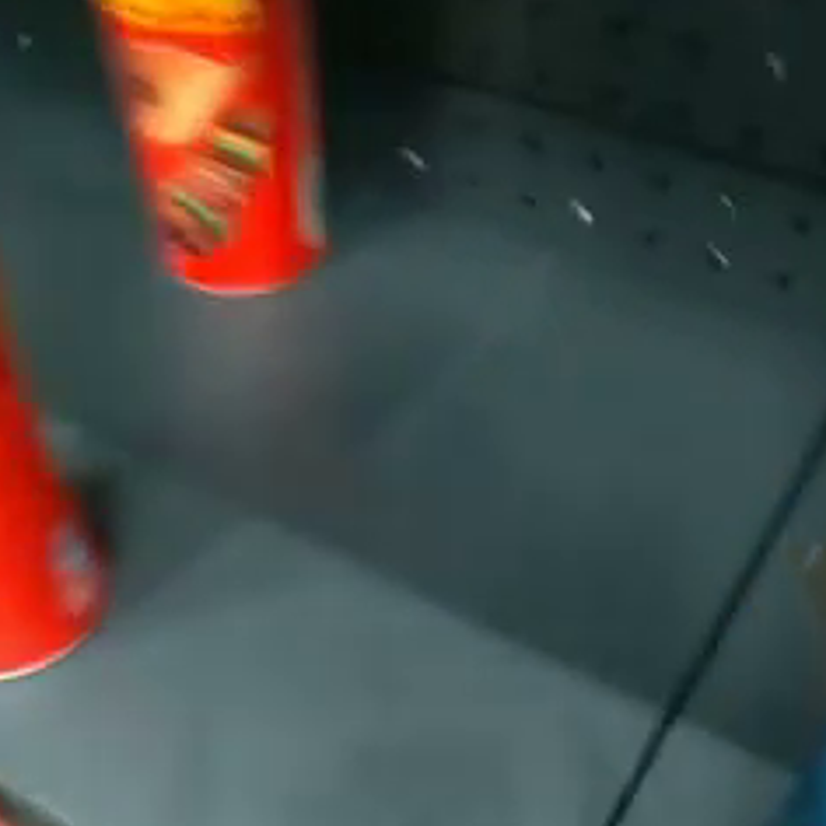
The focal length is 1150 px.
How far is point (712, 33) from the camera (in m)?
0.369
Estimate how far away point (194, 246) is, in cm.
43.1
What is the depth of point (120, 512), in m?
0.391
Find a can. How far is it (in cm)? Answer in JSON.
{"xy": [208, 12], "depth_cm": 35.6}
